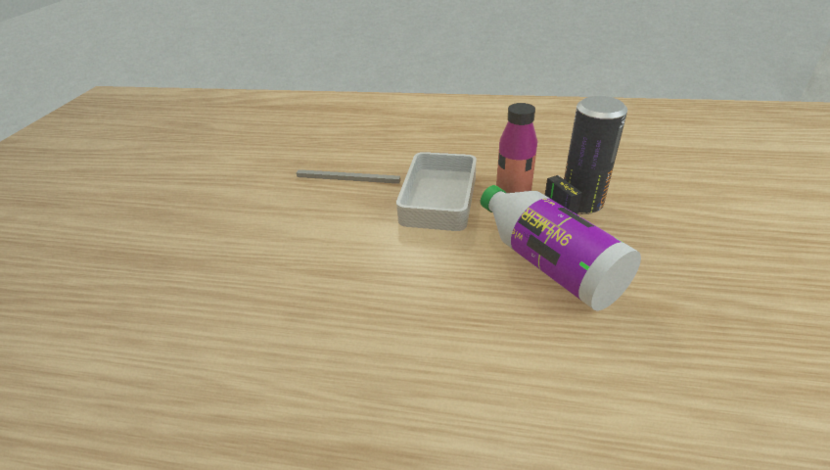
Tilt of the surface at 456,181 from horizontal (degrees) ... 0°
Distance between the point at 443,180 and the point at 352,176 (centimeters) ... 13 cm
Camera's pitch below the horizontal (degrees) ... 39°
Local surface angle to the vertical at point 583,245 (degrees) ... 64°
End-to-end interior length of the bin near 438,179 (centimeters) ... 12 cm
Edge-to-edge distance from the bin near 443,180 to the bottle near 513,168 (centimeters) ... 3 cm
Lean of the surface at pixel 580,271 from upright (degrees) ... 26°
